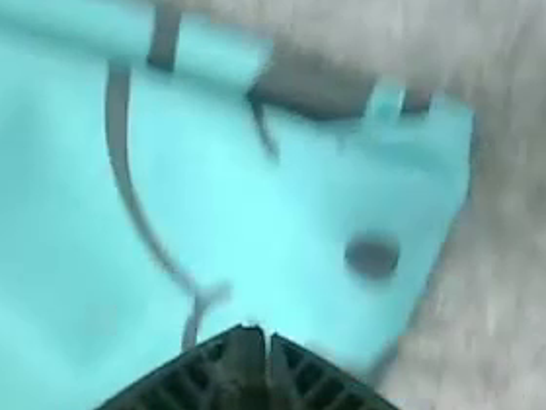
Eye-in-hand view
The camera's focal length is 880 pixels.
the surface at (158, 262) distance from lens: 0.163 m.
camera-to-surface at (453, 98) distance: 0.162 m.
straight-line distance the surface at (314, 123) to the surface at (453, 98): 0.026 m.
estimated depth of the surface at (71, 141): 0.157 m.
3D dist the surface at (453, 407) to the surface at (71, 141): 0.091 m.
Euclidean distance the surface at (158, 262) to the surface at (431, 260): 0.052 m.
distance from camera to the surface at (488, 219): 0.167 m.
